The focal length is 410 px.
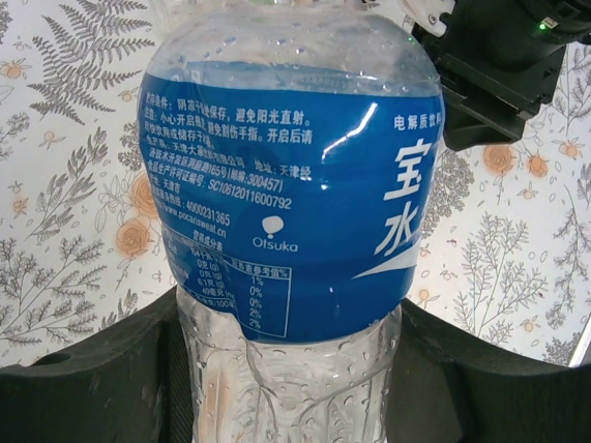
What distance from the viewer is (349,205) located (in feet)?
0.212

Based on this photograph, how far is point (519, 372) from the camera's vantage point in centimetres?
6.0

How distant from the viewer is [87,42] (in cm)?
36.0

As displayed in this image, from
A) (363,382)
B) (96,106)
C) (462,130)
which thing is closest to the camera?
(363,382)

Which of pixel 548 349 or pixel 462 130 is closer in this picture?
pixel 462 130

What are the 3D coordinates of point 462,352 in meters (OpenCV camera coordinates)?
(0.032, 0.025, 0.077)

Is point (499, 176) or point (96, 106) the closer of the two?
point (96, 106)

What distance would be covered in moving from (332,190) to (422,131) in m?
0.019

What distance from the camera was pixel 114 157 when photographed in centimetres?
34.3

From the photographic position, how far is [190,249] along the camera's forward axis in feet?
0.257

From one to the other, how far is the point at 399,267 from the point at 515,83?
230mm

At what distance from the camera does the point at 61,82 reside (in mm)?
351

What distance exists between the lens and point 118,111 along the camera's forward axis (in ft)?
1.151

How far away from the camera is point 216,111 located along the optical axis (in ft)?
0.207

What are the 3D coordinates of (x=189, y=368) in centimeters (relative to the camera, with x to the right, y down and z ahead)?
(-2.9, 4.1, 11.0)

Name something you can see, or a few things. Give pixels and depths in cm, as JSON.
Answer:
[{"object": "blue-labelled bottle", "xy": [288, 190], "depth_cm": 6.3}]

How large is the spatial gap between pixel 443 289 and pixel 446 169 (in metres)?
0.108

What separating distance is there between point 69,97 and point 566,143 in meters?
0.456
